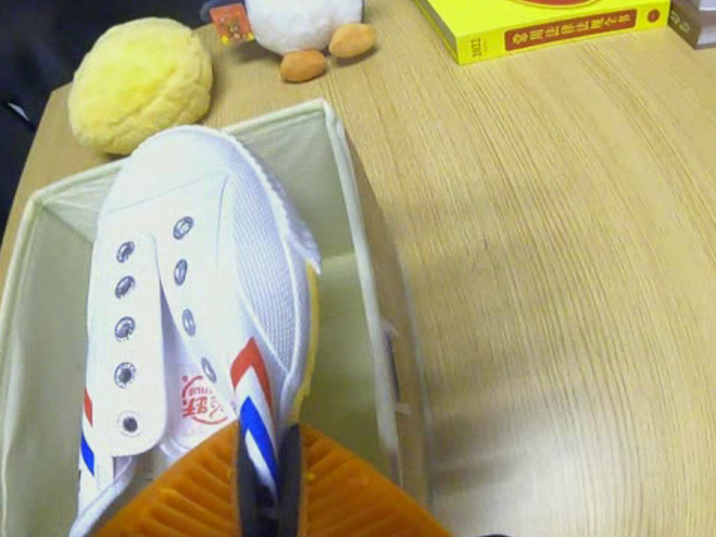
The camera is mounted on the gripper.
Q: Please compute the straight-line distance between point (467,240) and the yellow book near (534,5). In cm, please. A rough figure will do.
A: Approximately 29 centimeters.
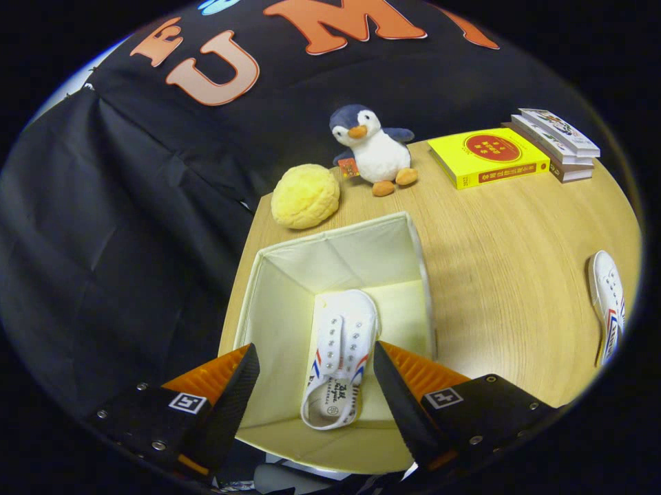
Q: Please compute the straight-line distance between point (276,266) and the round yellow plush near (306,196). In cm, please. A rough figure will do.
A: Approximately 20 centimeters.
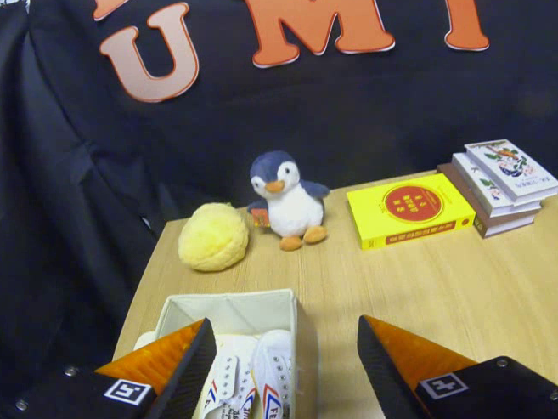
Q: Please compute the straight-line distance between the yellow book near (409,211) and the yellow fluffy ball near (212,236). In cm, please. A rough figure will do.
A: Approximately 41 centimeters.
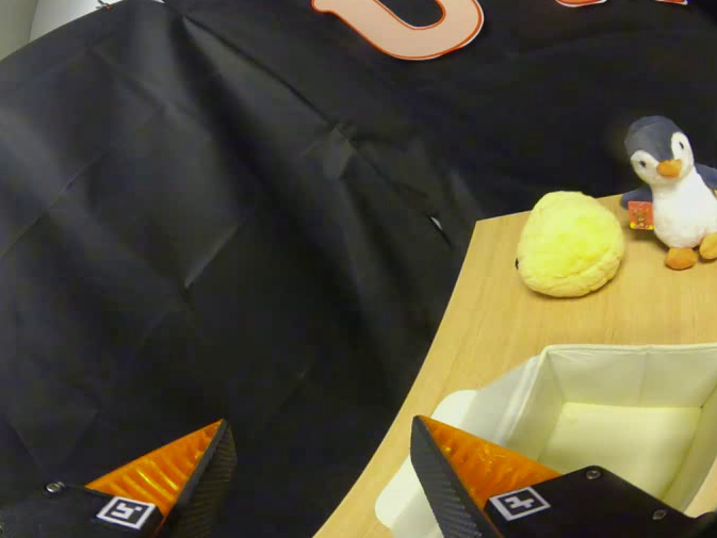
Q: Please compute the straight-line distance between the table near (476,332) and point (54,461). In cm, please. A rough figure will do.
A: Approximately 91 centimeters.
